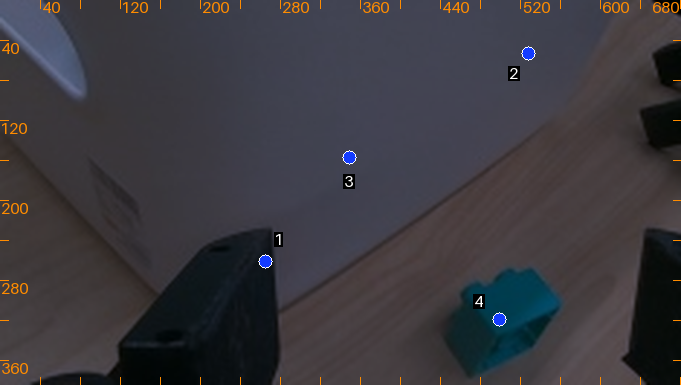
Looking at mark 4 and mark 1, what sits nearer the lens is mark 1.
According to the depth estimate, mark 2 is 23.5cm from the camera.
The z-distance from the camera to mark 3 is 18.7cm.
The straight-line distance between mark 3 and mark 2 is 9.3cm.
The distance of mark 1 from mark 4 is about 13.4cm.
